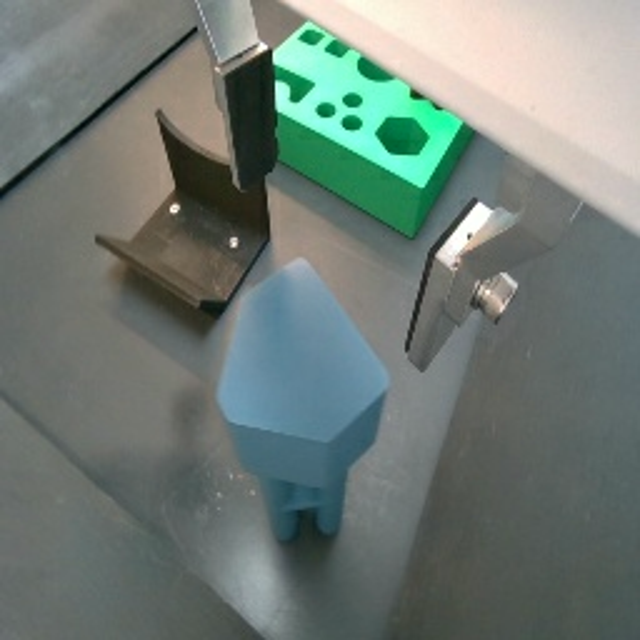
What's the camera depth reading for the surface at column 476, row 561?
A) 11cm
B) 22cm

B

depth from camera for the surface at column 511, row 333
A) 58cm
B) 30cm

B

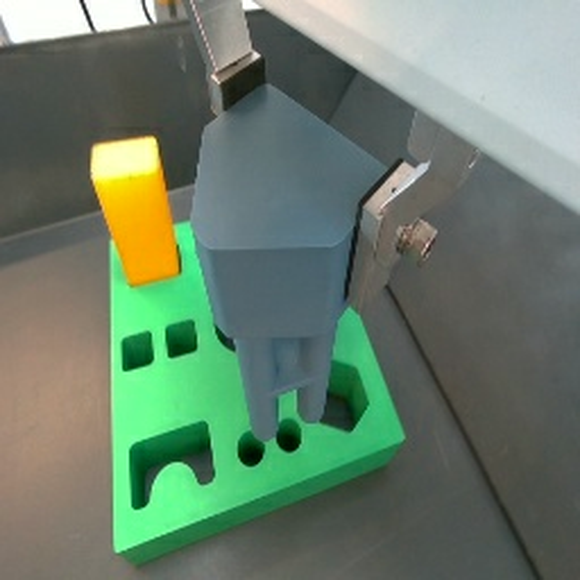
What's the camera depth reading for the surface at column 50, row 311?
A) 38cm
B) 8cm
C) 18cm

A

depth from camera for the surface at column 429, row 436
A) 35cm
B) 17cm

A

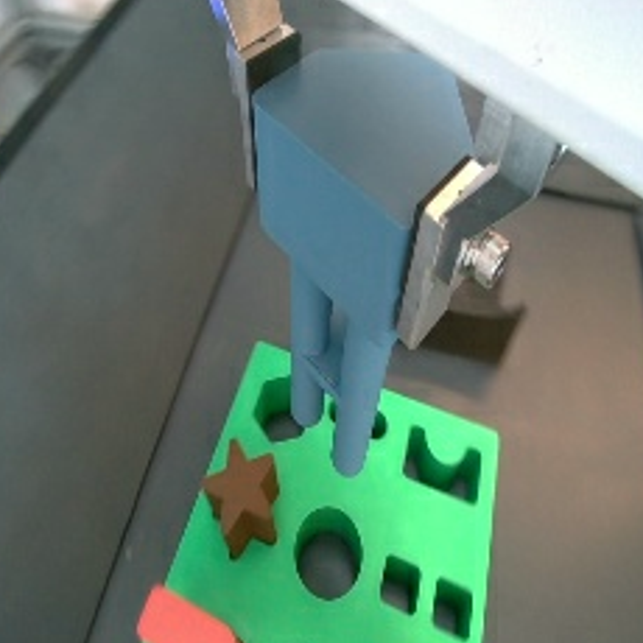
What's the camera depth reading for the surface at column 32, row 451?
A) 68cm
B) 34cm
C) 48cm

B

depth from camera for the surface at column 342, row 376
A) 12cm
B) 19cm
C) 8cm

B

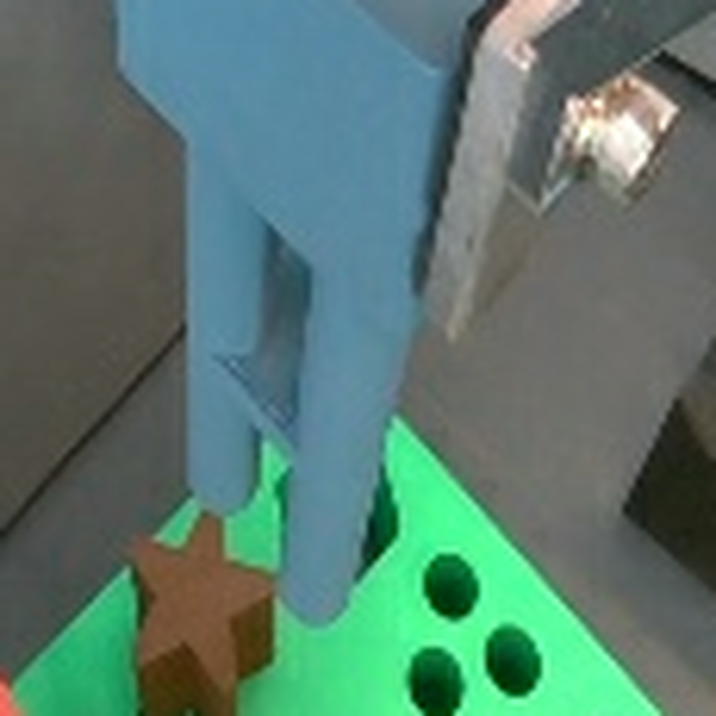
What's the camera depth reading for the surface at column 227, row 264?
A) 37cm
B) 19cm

B

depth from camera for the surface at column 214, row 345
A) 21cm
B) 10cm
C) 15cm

A

